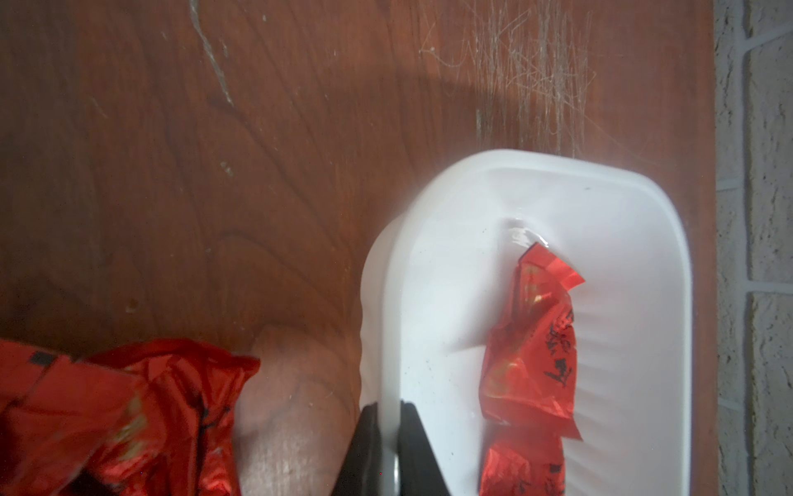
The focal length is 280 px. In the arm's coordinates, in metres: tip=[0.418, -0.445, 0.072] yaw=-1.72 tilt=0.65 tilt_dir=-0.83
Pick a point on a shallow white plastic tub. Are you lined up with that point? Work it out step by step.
Shallow white plastic tub: at (615, 209)
Spot straight below the gripper: (347, 363)
Offset right in the picture ≈ 0.129 m
Offset up in the picture ≈ 0.074 m
Picture right, in the arm's axes = (cos(yaw), sin(yaw)) = (cos(-1.72), sin(-1.72)) = (-0.149, -0.989)
Picture up, in the arm's axes = (-sin(yaw), cos(yaw)) = (0.989, -0.149)
Move = offset right * picture right + offset up * picture up = 0.129 * (-0.149, -0.989) + 0.074 * (0.989, -0.149) = (0.054, -0.139) m
Target = tip + move = (0.418, -0.445) + (0.054, -0.139) = (0.472, -0.584) m
Length of the move = sqrt(0.054^2 + (-0.139)^2) = 0.149 m
Lined up (within 0.02 m)? 0.149 >= 0.02, so no
